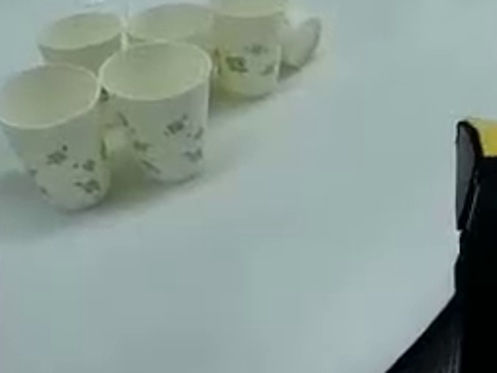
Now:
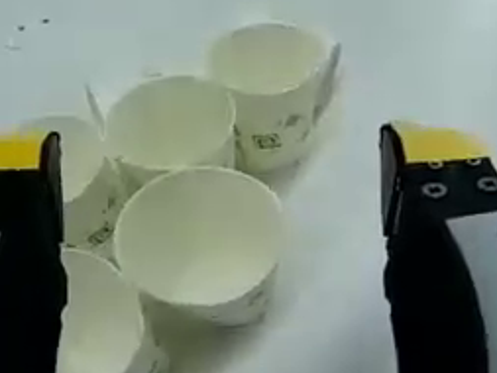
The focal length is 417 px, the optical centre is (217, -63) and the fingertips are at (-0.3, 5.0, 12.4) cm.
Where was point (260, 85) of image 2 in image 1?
[234, 11]
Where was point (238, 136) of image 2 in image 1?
[218, 57]
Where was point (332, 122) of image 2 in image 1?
[304, 79]
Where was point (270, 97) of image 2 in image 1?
[238, 20]
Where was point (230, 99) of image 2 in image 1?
[210, 17]
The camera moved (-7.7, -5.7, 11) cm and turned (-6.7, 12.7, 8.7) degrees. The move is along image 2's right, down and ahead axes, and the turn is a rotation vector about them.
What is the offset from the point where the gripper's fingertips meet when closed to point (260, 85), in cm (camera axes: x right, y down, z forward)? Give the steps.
In image 1: (234, 11)
Lens distortion: small
Without the rotation = (234, 11) rotated by (6.7, -12.7, -8.7) degrees = (149, -34)
Disparity in y = -34 - 85 = -119 px
Pixels from centre = -34 - (-63) = 29 px
Depth = (focal length · move down - pixels from centre · move ahead) / disparity = (417 · (-5.7) - 29 · 11) / (-119) = (-2376.9 - 319) / (-119) = -2695.9 / (-119) = 22.7 cm
Right of the camera ≈ 2.4 cm
Down from the camera ≈ 8.5 cm
From the fingertips = (right, down, depth) - fingertips = (2.4, 8.5, 22.7) - (-0.3, 5.0, 12.4) = (2.7, 3.5, 10.3) cm
Between the fingers? no
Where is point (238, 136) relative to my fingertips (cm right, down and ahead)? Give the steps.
In image 1: (218, 57)
Lens distortion: too large to triangulate
Estimated depth ≈ 24.0 cm
Right of the camera ≈ 1.3 cm
Down from the camera ≈ 12.5 cm
From the fingertips = (right, down, depth) - fingertips = (1.3, 12.5, 24.0) - (-0.3, 5.0, 12.4) = (1.6, 7.5, 11.6) cm
Between the fingers? no
